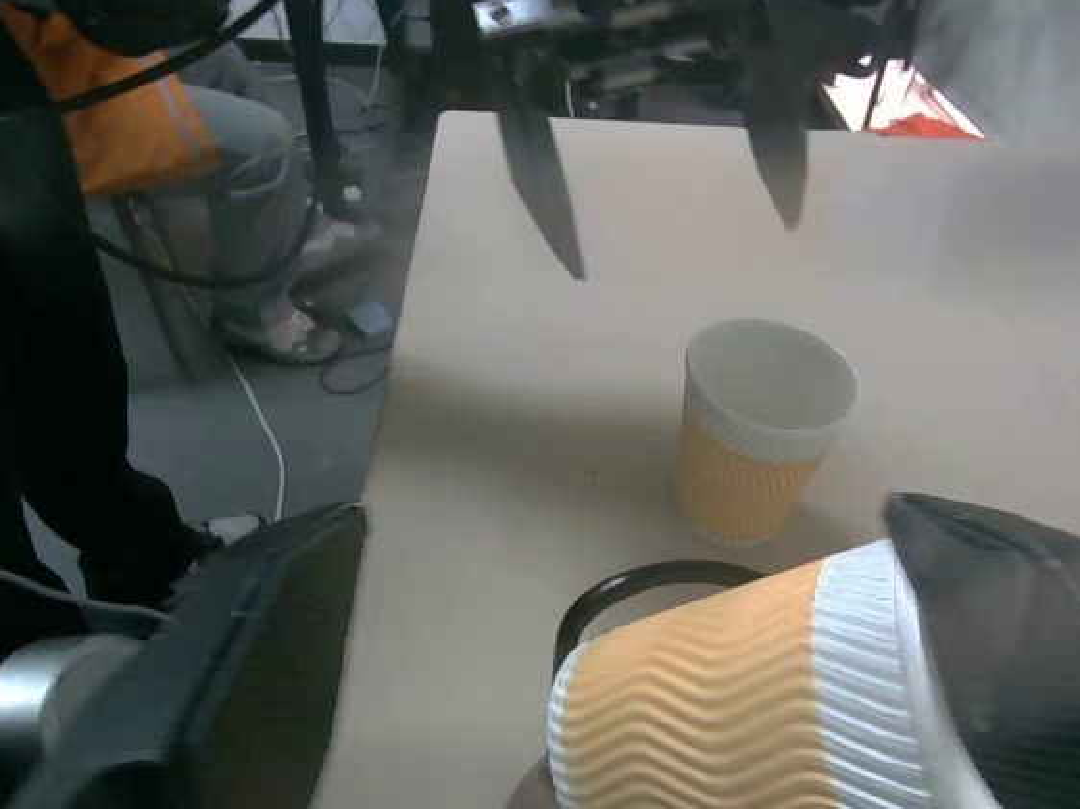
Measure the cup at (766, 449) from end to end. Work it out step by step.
Physical size ≈ 10.0 cm
Endpoints: (759, 541), (776, 323)
Size in the image = √((776 − 759)² + (541 − 323)²) = 219 px
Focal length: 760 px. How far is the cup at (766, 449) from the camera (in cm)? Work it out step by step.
Distance from the camera = focal length × physical size / size in the image = 760 × 10.0 / 219 = 34.7 cm
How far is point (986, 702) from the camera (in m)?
0.07
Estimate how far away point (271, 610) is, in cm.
7.0
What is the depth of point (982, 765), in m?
0.08
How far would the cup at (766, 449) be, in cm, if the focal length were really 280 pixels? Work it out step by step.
Distance from the camera = focal length × physical size / size in the image = 280 × 10.0 / 219 = 12.8 cm
